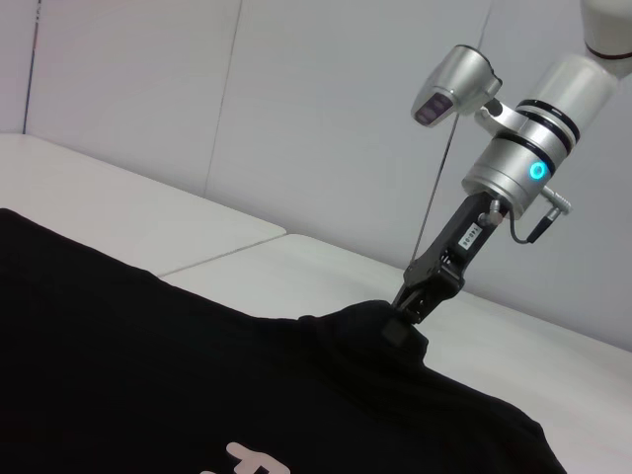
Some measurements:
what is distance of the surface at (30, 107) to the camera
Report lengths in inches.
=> 43.0 in
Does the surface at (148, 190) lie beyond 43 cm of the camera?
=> Yes
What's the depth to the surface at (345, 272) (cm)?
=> 82.8 cm
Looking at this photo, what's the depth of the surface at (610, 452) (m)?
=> 0.520 m
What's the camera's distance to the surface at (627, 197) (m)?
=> 0.791 m
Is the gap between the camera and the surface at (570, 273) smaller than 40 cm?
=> No
